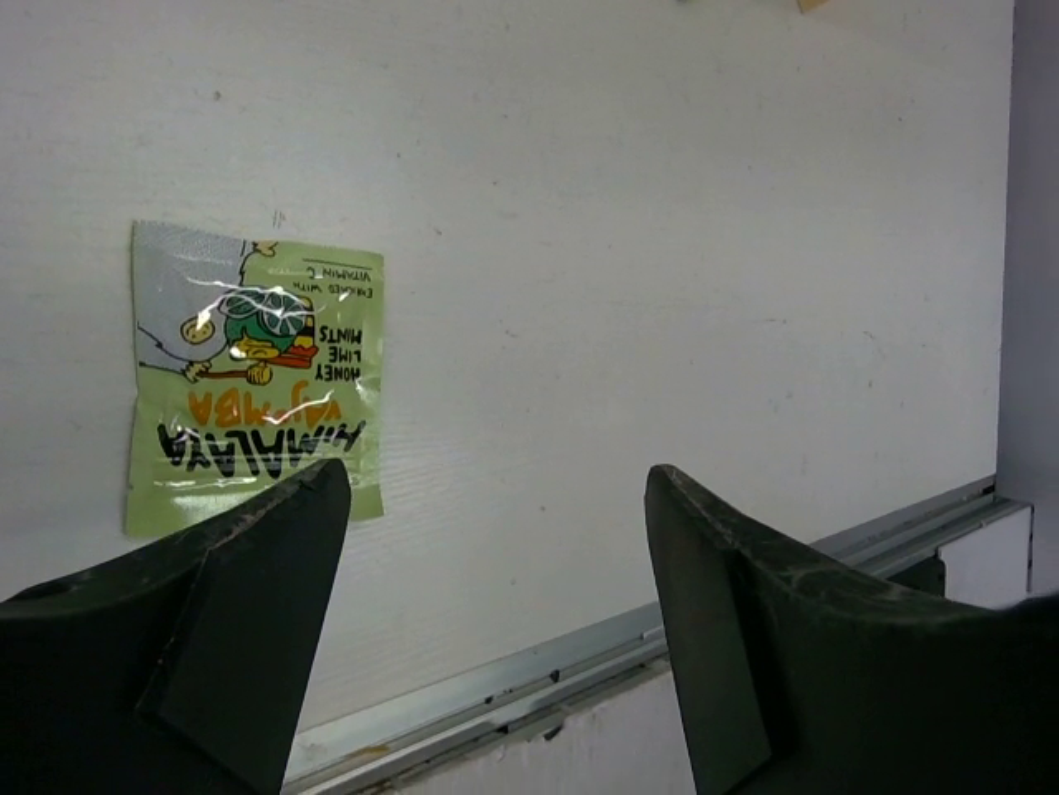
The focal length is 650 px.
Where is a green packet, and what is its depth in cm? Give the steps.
Location: (258, 332)
Edges: (137, 380), (379, 381)
Apparent span = √((379 − 137)² + (381 − 380)²) = 242 px
Physical span ≈ 8.6 cm
Depth = focal length × physical span / apparent span = 650 × 8.6 / 242 = 23.1 cm
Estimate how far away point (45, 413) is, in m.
0.207
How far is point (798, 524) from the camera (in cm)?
44.0
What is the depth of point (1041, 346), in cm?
61.0
